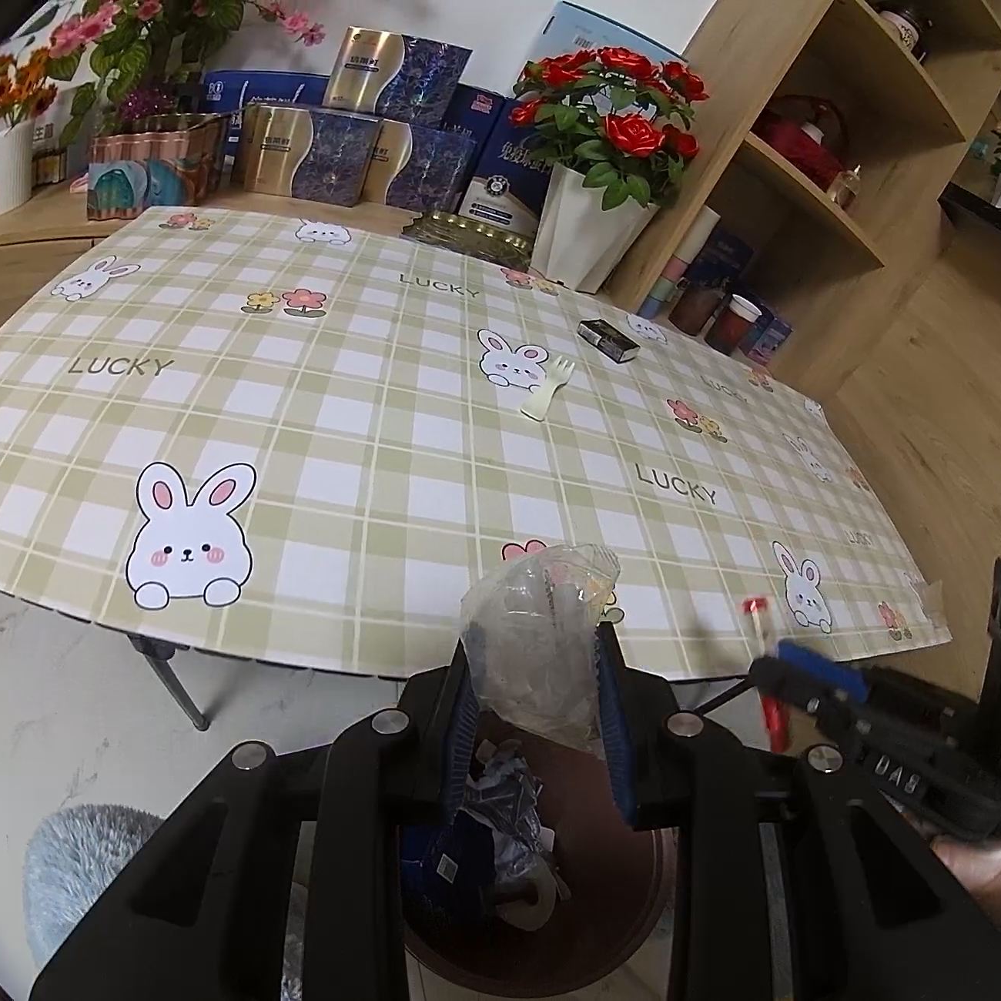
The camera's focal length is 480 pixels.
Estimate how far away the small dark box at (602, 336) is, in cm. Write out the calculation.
Actual span ≈ 7.2 cm
Edges: (581, 321), (633, 358)
Span in the image = √((633 - 581)² + (358 - 321)²) = 64 px
Depth = focal length · actual span / span in the image = 480 · 7.2 / 64 = 54.0 cm
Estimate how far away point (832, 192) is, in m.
0.60
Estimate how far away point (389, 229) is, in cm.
60.9
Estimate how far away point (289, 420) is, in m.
0.27
